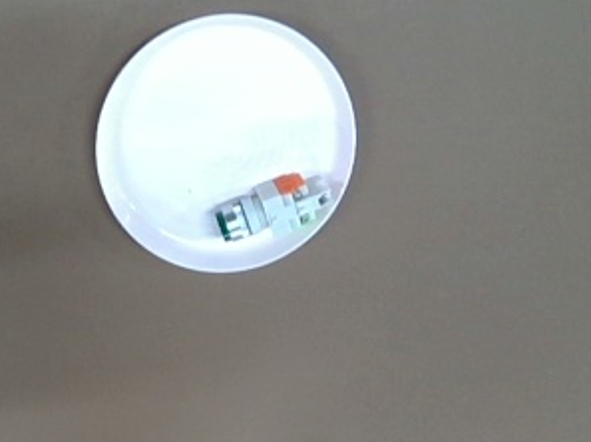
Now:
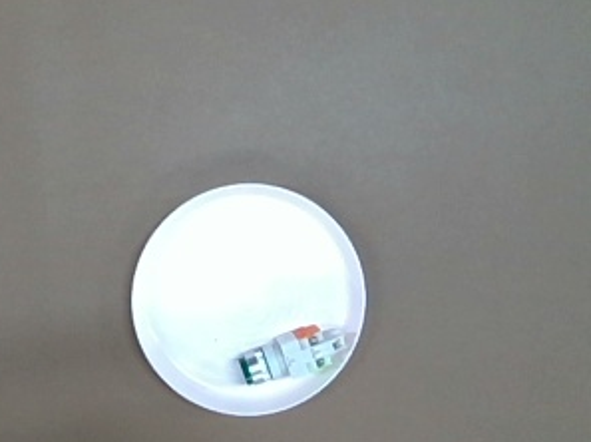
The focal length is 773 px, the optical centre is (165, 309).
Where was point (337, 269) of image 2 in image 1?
[325, 110]
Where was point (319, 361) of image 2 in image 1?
[303, 217]
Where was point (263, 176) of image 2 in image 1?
[246, 2]
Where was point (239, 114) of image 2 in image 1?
out of view
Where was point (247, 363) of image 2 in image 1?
[225, 218]
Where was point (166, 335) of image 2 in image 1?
[134, 188]
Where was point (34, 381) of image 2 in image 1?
out of view
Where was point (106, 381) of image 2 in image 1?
[71, 239]
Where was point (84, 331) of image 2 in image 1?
[43, 186]
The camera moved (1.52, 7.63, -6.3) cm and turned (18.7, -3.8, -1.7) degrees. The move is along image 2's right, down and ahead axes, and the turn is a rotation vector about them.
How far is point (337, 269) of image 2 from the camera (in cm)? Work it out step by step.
Match in image 1: (325, 110)
Lens distortion: small
Corrected for the turn = (325, 110) rotated by (-18.7, 3.8, 1.7) degrees = (376, 371)
Parallax in y = 371 − 269 = 102 px
Pixels from centre = 371 − 309 = 62 px
Depth = (focal length × move down − pixels from centre × move ahead) ÷ parallax = (773 × 7.63 − 62 × (-6.3)) ÷ 102 = (5897.99 − (-390.6)) ÷ 102 = 6288.59 ÷ 102 = 61.7 cm
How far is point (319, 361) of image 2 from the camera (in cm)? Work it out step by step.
Match in image 1: (303, 217)
Lens distortion: small
Corrected for the turn = (303, 217) rotated by (-18.7, 3.8, 1.7) degrees = (359, 478)
Parallax in y = 478 − 361 = 117 px
Pixels from centre = 478 − 309 = 169 px
Depth = (focal length × move down − pixels from centre × move ahead) ÷ parallax = (773 × 7.63 − 169 × (-6.3)) ÷ 117 = (5897.99 − (-1064.7)) ÷ 117 = 6962.69 ÷ 117 = 59.5 cm
